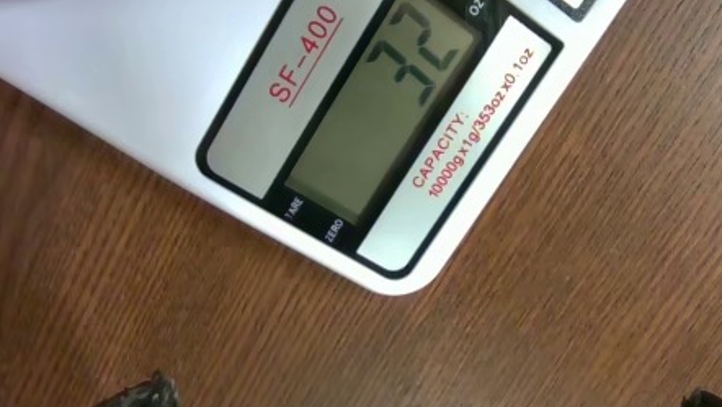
Query: Does the display measure wider than 3 centimeters? (yes/no)
Result: No
Query: Tell me the move, in the camera's own directions (left/right, up/down, forward/back), that brings the scale at pixel (325, 72) to where the display at pixel (412, 61) is. [cm]
Result: Right 1.9 centimeters / up 0.3 centimeters / forward 0.2 centimeters
